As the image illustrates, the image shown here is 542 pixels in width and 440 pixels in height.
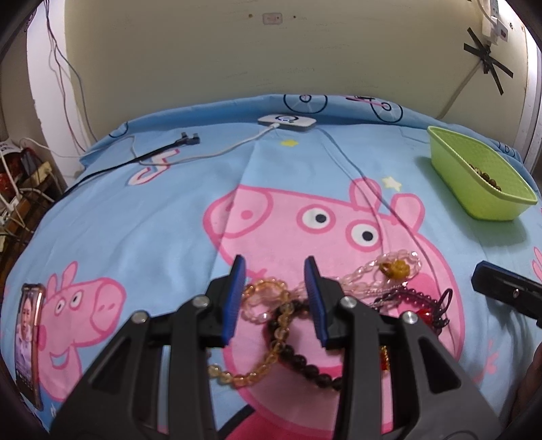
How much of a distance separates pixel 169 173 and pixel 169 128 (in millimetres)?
199

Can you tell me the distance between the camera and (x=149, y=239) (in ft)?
0.56

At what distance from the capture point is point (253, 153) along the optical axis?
0.27 meters

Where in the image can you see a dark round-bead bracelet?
[302,360]

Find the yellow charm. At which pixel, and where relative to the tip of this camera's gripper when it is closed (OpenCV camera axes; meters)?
(395, 267), offset (0.088, 0.003, -0.002)

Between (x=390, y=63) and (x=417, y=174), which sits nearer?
(x=417, y=174)

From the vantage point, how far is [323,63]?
0.989 ft

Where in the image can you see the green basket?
[474,183]

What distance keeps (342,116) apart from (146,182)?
343 millimetres

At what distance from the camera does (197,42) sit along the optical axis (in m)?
0.28

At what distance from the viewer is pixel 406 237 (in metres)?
0.16

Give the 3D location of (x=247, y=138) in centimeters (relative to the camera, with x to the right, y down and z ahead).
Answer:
(-4.1, -11.8, 30.6)

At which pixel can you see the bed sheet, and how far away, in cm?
(136, 220), 18.9 cm

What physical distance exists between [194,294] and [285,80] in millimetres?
375

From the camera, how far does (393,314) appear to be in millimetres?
112

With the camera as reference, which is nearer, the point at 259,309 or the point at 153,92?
the point at 259,309

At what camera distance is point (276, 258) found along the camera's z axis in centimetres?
15.4

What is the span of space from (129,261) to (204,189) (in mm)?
111

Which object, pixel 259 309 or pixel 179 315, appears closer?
pixel 179 315

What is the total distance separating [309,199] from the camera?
19.8 centimetres

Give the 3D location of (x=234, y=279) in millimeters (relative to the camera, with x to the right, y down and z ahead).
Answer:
(-19, 30, 94)
